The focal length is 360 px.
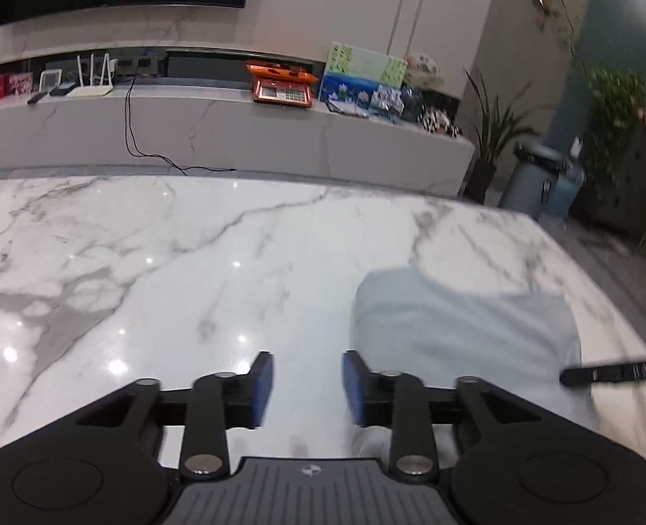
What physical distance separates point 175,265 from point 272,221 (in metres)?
0.14

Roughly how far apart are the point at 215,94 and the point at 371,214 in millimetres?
1142

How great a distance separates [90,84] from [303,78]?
0.95 meters

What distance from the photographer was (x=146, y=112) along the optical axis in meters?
1.21

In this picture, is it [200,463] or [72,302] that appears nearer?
[200,463]

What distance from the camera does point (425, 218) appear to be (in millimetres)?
528

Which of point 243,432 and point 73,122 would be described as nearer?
point 243,432

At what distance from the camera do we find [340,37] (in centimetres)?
142.7

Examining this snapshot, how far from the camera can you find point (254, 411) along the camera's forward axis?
9.4 centimetres

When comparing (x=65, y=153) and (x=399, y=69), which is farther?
(x=399, y=69)

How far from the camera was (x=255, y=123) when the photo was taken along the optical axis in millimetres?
1357

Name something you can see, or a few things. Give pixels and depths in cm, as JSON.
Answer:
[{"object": "grey bin", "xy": [529, 175], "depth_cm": 155.9}, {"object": "potted plant", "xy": [490, 146], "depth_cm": 172.1}, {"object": "table", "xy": [109, 267], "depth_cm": 29.7}, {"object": "long marble TV console", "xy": [206, 122], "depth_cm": 130.5}]

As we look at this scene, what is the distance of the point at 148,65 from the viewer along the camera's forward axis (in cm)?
129.5

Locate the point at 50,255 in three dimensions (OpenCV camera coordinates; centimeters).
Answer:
(-27.4, -1.0, 28.6)

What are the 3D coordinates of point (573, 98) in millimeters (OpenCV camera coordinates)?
(1677, -1099, 1782)

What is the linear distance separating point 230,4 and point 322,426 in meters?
1.53

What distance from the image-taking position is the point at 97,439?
0.189ft

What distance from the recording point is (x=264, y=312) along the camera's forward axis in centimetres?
30.0
